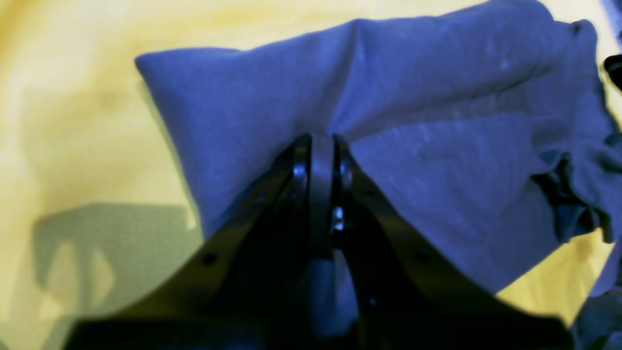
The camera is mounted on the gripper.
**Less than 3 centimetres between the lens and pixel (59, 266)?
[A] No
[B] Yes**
A

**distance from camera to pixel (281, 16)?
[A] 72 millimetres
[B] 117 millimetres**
B

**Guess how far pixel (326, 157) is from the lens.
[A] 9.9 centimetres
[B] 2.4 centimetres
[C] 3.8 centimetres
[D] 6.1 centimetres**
A

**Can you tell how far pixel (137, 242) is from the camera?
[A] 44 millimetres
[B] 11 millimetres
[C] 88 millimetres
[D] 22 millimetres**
C

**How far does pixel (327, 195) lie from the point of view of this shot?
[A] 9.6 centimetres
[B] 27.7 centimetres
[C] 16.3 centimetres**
A

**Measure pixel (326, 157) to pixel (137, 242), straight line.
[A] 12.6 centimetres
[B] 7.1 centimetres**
B

